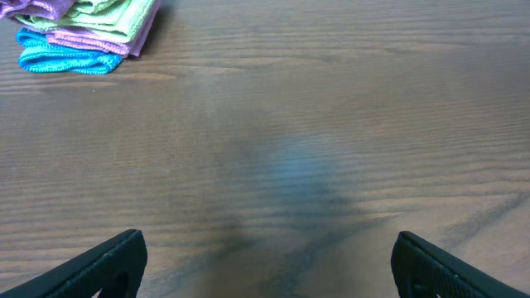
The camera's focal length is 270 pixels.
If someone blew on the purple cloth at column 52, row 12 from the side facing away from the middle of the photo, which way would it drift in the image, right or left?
Right.
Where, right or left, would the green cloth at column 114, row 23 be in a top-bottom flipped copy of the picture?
Left.
